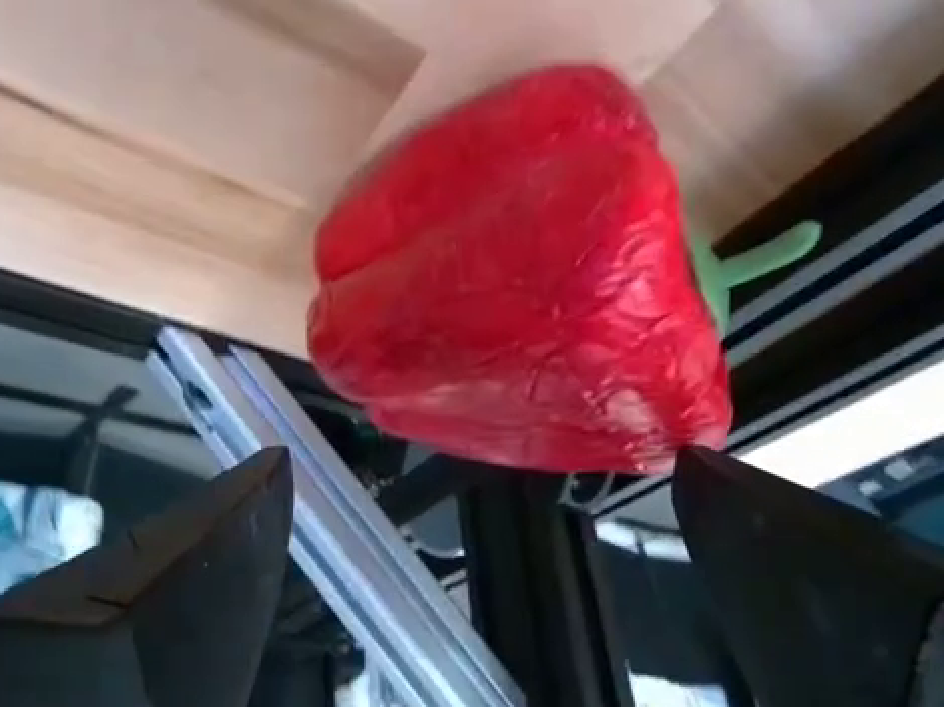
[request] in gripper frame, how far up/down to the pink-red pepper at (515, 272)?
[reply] 3.3cm up
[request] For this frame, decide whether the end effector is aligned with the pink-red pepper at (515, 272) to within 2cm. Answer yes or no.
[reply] no
